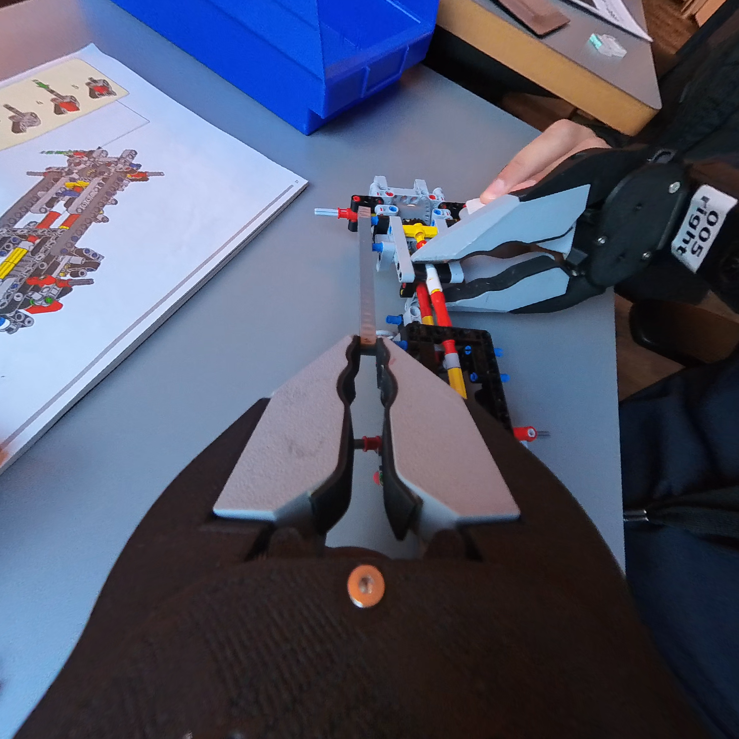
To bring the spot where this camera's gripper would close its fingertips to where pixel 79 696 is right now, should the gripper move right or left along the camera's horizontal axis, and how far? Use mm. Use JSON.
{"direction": "left", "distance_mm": 39}

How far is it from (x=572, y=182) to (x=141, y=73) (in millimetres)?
341

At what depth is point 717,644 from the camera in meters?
0.178

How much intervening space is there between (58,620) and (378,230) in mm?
249

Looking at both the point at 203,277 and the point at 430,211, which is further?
the point at 430,211

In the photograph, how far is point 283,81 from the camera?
0.252m

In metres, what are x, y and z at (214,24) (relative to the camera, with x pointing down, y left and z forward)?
(-0.273, 0.123, 0.246)

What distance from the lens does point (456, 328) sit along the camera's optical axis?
0.567 feet

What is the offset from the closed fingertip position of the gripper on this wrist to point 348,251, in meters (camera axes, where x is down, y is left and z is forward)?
(-0.077, 0.016, 0.090)

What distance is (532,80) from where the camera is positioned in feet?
1.277

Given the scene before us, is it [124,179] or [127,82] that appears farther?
[127,82]

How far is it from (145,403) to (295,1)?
27.1 centimetres

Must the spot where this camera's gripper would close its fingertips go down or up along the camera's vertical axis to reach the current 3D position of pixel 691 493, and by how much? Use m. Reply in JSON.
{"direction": "down", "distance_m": 0.099}

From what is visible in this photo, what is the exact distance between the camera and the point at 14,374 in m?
0.149

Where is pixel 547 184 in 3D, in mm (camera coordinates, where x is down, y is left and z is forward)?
(-99, -95, 166)

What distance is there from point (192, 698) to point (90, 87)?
0.365 m

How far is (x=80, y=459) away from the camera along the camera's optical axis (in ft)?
0.477

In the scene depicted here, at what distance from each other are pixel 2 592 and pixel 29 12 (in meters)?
0.416

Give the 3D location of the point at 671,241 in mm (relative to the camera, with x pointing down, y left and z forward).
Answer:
(-82, -193, 198)

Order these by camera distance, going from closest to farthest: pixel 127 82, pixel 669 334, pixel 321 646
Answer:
pixel 321 646
pixel 127 82
pixel 669 334

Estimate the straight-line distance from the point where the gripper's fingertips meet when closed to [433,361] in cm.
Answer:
3.7

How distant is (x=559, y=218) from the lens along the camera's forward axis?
18.0 cm

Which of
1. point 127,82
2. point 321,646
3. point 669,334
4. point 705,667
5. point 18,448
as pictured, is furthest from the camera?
point 669,334

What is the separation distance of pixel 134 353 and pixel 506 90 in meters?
0.544

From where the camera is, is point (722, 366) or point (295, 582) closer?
point (295, 582)

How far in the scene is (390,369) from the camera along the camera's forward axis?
108mm

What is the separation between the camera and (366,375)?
0.670 ft
